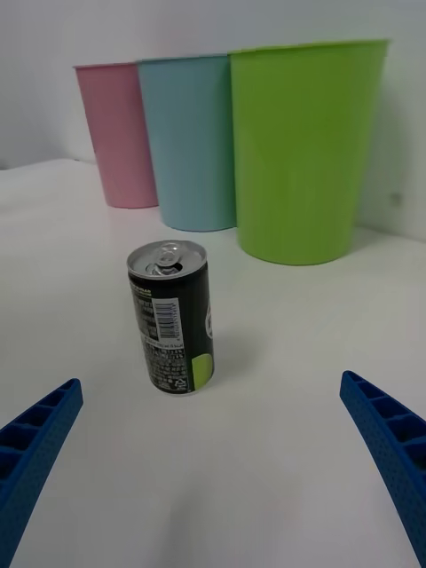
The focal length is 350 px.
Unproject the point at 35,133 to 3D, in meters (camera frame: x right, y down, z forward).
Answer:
(-0.541, -0.478, 1.077)

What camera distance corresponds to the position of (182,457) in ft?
0.716

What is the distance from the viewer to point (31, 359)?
0.988ft

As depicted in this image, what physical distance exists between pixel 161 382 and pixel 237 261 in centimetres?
21.7

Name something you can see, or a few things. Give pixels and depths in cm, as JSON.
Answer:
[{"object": "light blue bin", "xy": [189, 141], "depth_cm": 44.9}, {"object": "pink bin", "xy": [117, 136], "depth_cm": 55.3}, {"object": "can", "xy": [173, 317], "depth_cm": 22.3}]

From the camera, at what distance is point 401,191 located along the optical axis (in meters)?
0.451

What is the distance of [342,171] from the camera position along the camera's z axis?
365 millimetres

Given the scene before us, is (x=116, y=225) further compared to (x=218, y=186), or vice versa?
(x=116, y=225)

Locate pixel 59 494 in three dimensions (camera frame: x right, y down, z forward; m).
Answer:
(-0.088, 0.122, 0.202)

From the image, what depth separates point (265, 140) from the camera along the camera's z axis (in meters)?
0.360

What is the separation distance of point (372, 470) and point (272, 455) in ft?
0.191

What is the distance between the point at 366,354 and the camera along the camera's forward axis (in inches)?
11.28

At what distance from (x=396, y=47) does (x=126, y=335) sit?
1.420 feet

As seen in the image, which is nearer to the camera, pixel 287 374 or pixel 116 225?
pixel 287 374

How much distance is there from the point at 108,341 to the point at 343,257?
294 millimetres

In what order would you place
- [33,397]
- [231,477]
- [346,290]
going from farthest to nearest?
[346,290] → [33,397] → [231,477]

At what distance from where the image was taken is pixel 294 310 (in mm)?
344

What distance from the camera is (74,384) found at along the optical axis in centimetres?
13.8
